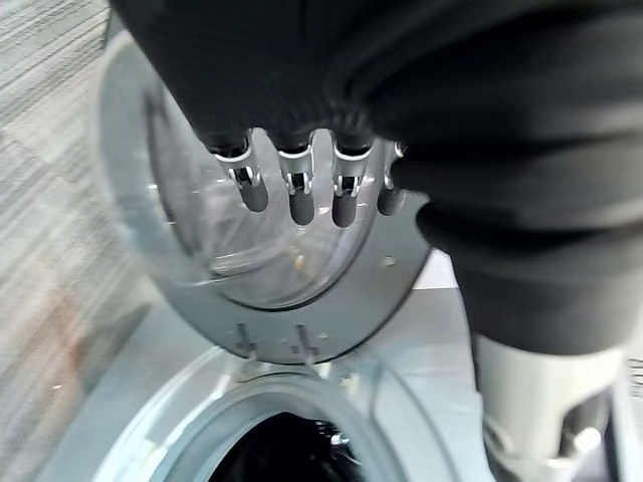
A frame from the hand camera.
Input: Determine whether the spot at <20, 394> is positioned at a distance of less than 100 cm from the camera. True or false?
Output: true
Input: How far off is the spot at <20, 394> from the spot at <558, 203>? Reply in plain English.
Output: Somewhere around 64.8 cm.
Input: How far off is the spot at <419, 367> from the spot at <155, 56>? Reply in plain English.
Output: About 29.9 cm.
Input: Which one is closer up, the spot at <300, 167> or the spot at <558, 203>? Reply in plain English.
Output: The spot at <558, 203> sits closer.
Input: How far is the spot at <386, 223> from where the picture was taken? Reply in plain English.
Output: Depth: 24.6 cm.
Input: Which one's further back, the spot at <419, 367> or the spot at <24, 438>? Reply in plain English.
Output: Probably the spot at <24, 438>.
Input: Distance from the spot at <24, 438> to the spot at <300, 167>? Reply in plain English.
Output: ~59.6 cm
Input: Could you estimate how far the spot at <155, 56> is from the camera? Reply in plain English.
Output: Its depth is about 6.6 cm.
